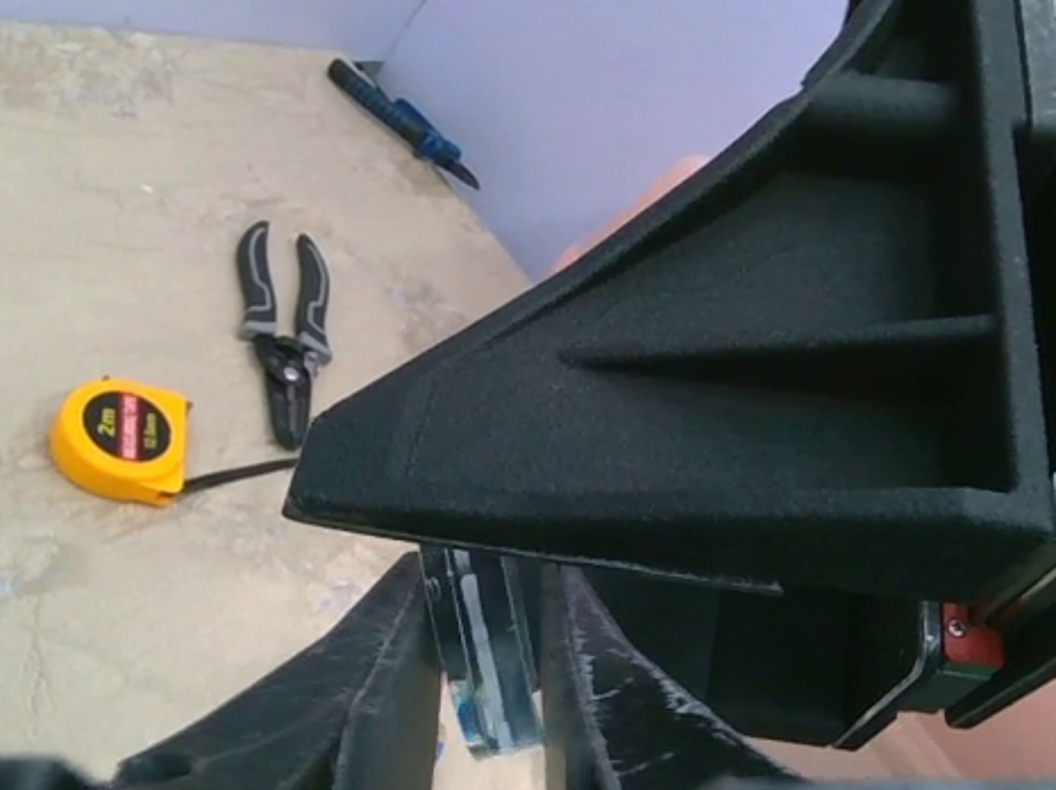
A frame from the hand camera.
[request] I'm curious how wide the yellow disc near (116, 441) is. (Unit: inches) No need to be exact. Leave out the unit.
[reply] 2
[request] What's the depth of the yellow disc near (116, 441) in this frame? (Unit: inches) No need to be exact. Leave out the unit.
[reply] 17
